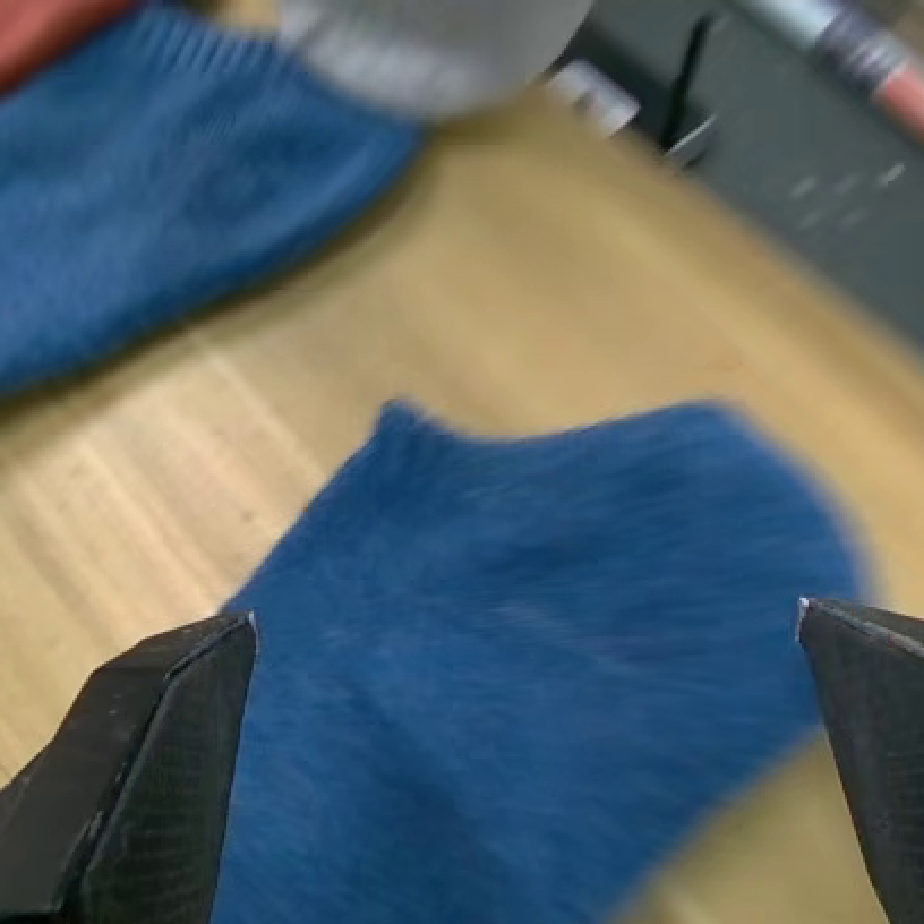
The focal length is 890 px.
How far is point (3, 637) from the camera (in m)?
0.183
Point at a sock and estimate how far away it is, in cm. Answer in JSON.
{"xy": [531, 662], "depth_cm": 16.4}
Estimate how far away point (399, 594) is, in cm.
17.3
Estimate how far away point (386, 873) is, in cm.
15.1
